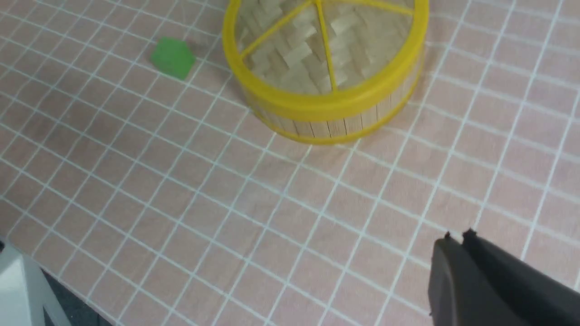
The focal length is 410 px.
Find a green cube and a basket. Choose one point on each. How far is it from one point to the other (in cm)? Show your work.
Green cube: pixel (172, 57), depth ~ 53.8 cm
Basket: pixel (325, 55), depth ~ 43.0 cm
Offset in the image plane ~ 19.4 cm
Depth offset = 53.8 - 43.0 = 10.8 cm
Distance = sqrt(offset in the image plane**2 + depth offset**2) = sqrt(19.4**2 + 10.8**2) = 22.2 cm
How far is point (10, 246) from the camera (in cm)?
51.7
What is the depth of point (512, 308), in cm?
8.0
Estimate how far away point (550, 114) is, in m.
0.448
